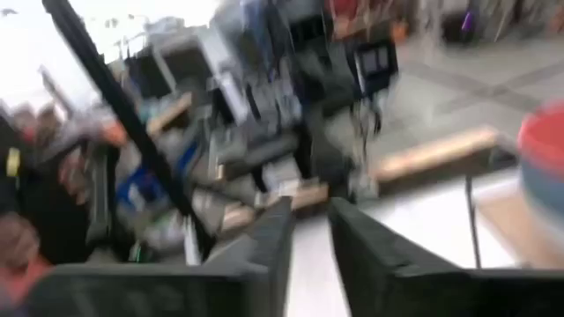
Relative to the camera, the surface at column 73, row 79 sits at a depth of 2595 mm.
Comparing how far the surface at column 544, row 264 and the surface at column 233, row 174 are from the camera, the nearer is the surface at column 544, row 264.
Comparing the surface at column 539, row 205 with the surface at column 456, row 239, the object at greater depth is the surface at column 456, row 239.
The distance between the lens and the surface at column 137, row 136 is 668 mm.
The depth of the surface at column 454, row 152 is 808 mm.
